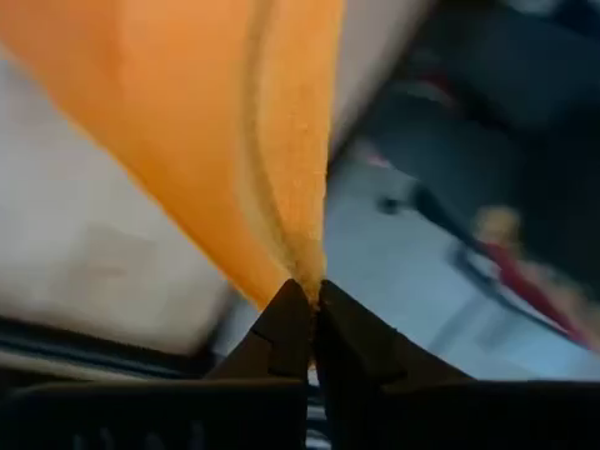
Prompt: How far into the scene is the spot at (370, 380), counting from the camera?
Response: about 61 mm

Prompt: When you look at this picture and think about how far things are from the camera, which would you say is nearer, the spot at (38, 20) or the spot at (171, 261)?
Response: the spot at (38, 20)

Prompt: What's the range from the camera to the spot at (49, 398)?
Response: about 33 mm

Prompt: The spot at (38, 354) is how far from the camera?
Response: about 322 mm

